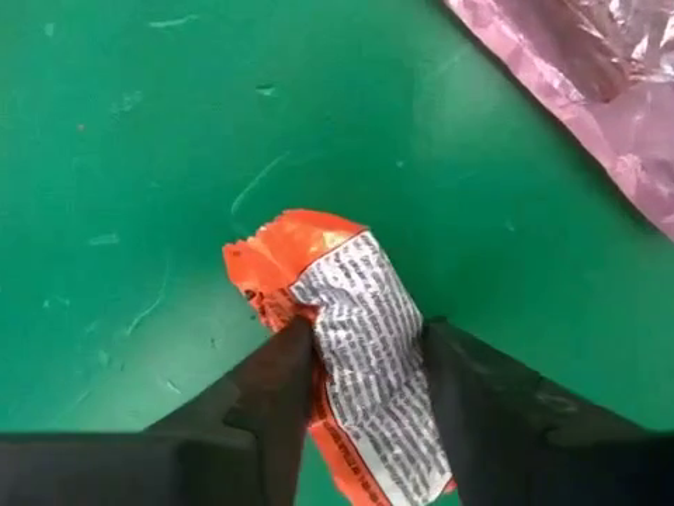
Would nudging the orange-and-white packet at pixel (351,338) rightward in the camera's view give it more room from the pink packet at pixel (632,99)? no
If grasping right here misses the pink packet at pixel (632,99), should the retry be further to the left or right in the camera view? right
